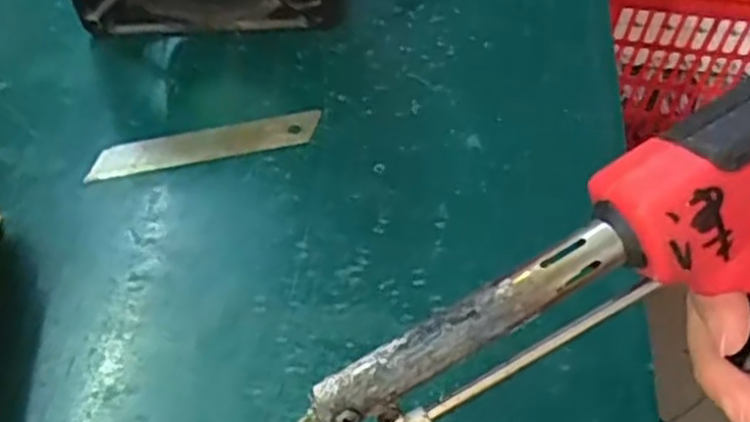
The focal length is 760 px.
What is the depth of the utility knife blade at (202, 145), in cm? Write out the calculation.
Opposite edges: (91, 166), (317, 124)
Physical span: about 10.0 cm
Span in the image = sqrt((317 - 91)^2 + (166 - 124)^2) = 230 px
Distance from the camera = focal length * physical span / span in the image = 760 * 10.0 / 230 = 33.0 cm
